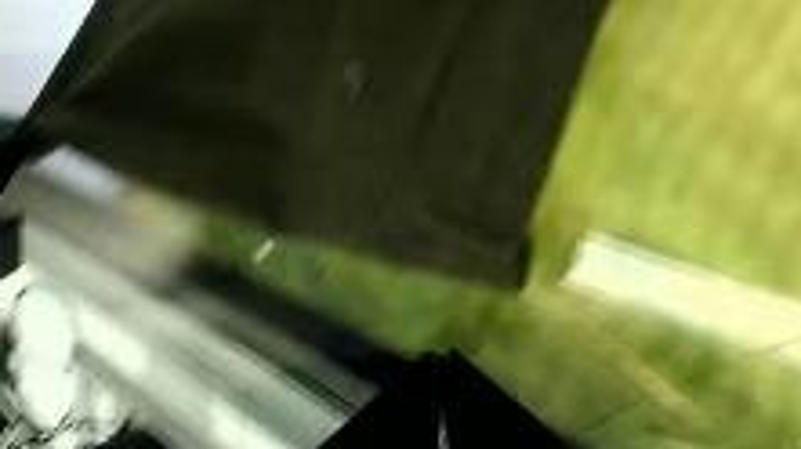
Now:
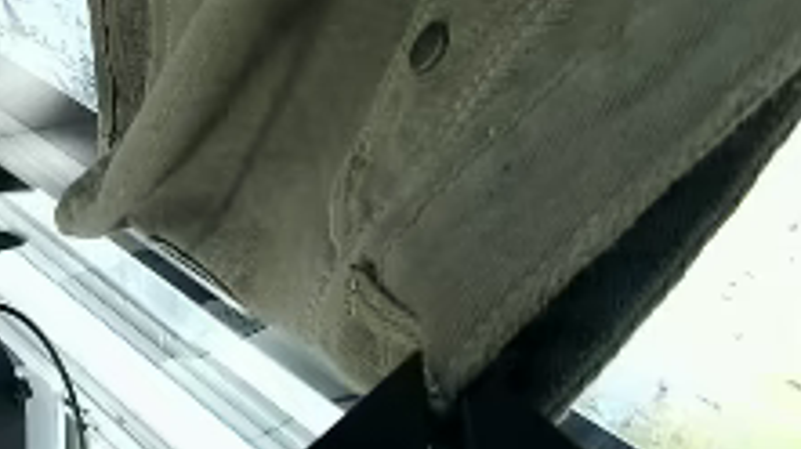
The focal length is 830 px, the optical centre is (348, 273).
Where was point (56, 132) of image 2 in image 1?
[194, 279]
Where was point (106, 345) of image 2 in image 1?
[234, 441]
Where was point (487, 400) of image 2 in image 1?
on the gripper
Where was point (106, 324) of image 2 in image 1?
[233, 423]
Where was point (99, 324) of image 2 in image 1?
[228, 424]
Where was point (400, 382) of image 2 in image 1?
on the gripper
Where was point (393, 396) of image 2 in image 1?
on the gripper
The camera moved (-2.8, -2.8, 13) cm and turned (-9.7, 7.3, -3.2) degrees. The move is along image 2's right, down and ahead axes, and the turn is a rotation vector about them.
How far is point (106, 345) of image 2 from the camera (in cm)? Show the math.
Match in image 1: (234, 441)
Lens distortion: small
Corrected for the turn = (234, 441) rotated by (9.7, -7.3, 3.2) degrees = (121, 291)
Parallax in y = 291 − 345 = -54 px
Pixels from centre = 291 − 273 = 18 px
Depth = (focal length × move down − pixels from centre × move ahead) ÷ parallax = (830 × (-2.8) − 18 × 13) ÷ (-54) = (-2324 − 234) ÷ (-54) = -2558 ÷ (-54) = 47.4 cm
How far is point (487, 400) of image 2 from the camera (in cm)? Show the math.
Match in image 1: it moves with the camera, so can't triangulate
Estimated depth ≈ 13.9 cm
